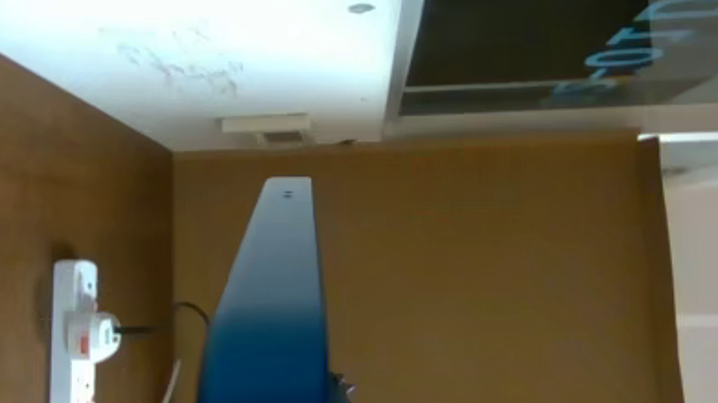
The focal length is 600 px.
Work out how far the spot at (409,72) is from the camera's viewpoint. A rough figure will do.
From where the picture was taken, the spot at (409,72) is about 80 centimetres away.
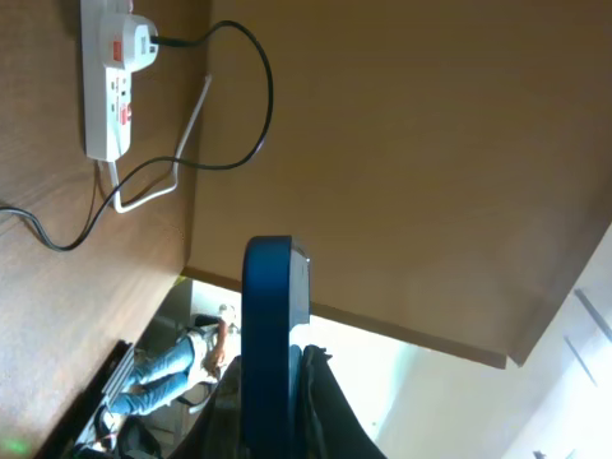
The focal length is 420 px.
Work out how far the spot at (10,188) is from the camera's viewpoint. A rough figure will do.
From where the picture was taken, the spot at (10,188) is about 33 centimetres away.
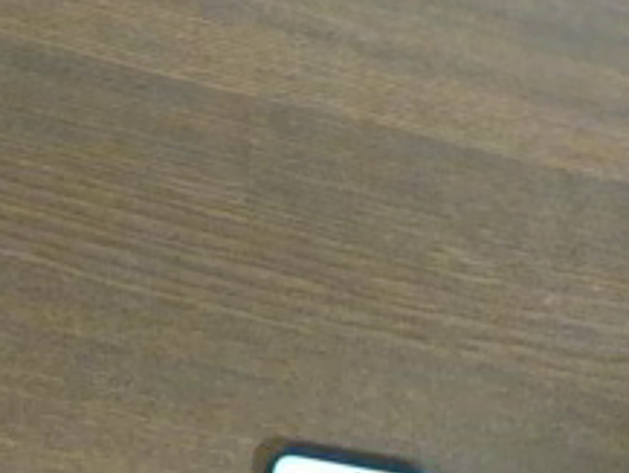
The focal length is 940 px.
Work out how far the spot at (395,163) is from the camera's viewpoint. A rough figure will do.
From where the picture was taken, the spot at (395,163) is about 46 centimetres away.
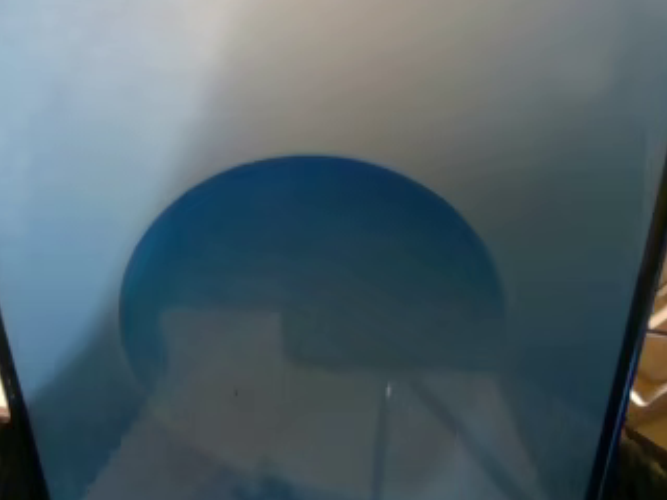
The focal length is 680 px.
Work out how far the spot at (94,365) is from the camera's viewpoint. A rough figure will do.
From where the picture was taken, the spot at (94,365) is about 8 centimetres away.
